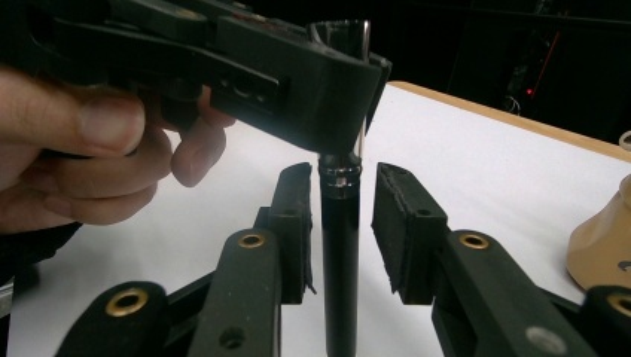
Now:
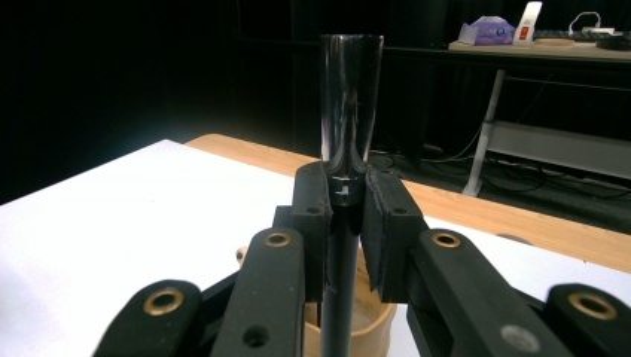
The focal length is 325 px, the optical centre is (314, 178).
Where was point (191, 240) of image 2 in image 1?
[428, 158]
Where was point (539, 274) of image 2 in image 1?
out of view
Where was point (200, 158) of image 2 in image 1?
[406, 96]
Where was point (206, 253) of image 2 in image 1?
[449, 172]
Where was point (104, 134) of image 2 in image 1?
hidden
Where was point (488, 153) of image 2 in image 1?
out of view
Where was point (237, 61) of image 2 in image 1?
[401, 26]
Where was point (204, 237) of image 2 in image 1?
[441, 158]
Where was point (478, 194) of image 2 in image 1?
out of view
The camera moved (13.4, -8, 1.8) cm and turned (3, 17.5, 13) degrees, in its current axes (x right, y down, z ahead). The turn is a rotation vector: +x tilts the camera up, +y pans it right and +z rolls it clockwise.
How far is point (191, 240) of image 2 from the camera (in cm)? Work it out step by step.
Same point in image 1: (428, 158)
Lens distortion: small
With the camera's turn undone = (428, 158) rotated by (-3, -17.5, -13) degrees = (320, 163)
Disparity in x = 320 - 191 = 129 px
Pixels from centre = 320 - 314 = 6 px
Depth = (focal length × move right - pixels from centre × move ahead) / disparity = (325 × 13.4 - 6 × 1.8) / 129 = (4355 - 10.8) / 129 = 4344.2 / 129 = 33.7 cm
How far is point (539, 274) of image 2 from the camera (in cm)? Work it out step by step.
Same point in image 1: out of view, so can't triangulate
Estimated depth ≈ 27.4 cm
